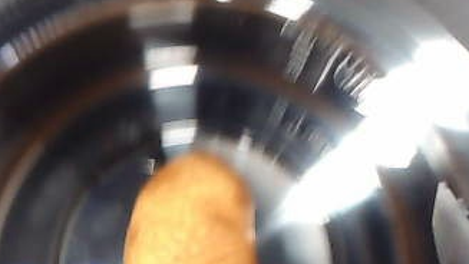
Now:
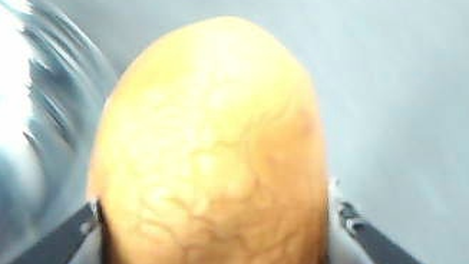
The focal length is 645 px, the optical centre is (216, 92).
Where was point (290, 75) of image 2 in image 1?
moved
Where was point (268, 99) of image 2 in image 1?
moved
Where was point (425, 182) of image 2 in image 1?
out of view
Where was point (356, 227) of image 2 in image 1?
on the gripper
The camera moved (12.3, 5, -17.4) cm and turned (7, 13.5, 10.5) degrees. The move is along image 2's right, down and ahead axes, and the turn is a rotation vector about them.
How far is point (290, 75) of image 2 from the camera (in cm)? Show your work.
Same point in image 1: it moved, so can't triangulate
Depth by eye ≈ 13.1 cm
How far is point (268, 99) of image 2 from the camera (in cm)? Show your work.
Same point in image 1: it moved, so can't triangulate
Depth by eye ≈ 12.4 cm
